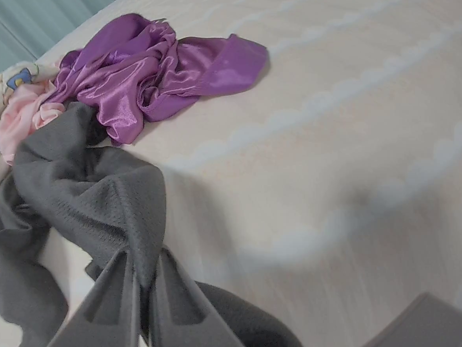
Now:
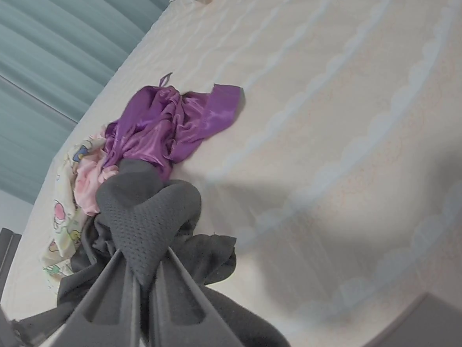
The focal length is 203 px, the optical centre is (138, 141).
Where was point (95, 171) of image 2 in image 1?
[32, 107]
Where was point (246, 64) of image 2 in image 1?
[275, 28]
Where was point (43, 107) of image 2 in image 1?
[6, 35]
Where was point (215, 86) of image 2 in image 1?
[233, 36]
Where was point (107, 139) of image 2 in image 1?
[62, 69]
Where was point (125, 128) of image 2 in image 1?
[91, 58]
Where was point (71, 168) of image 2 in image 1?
[2, 96]
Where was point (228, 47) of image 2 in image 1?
[249, 6]
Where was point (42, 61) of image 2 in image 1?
out of view
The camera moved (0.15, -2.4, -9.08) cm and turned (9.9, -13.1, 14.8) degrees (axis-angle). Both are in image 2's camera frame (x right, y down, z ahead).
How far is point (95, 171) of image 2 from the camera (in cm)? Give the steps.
Match in image 1: (32, 107)
Lens distortion: too large to triangulate
Estimated depth ≈ 32.2 cm
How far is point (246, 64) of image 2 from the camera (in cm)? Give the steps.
Match in image 1: (275, 28)
Lens distortion: too large to triangulate
Estimated depth ≈ 25.2 cm
